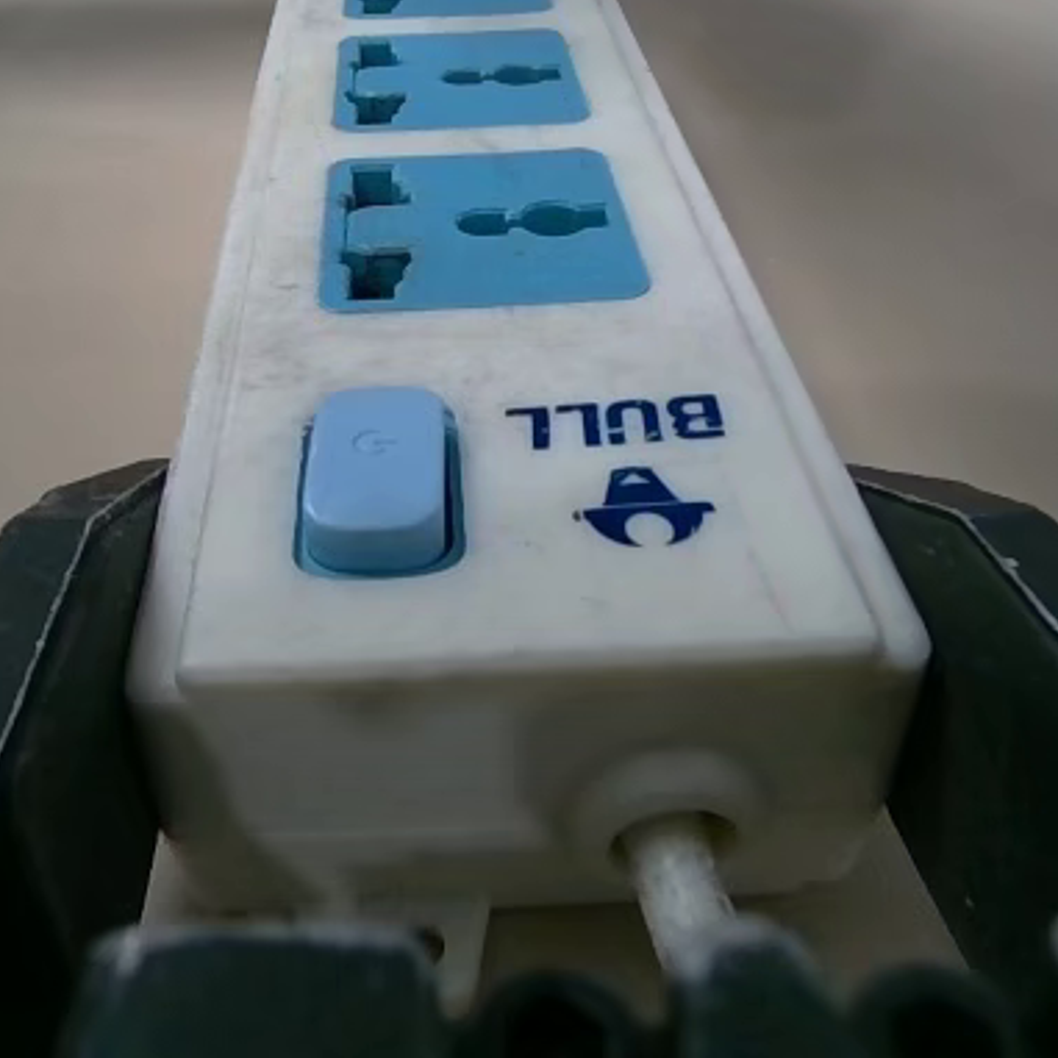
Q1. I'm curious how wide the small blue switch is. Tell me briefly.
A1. I'd say 10mm.

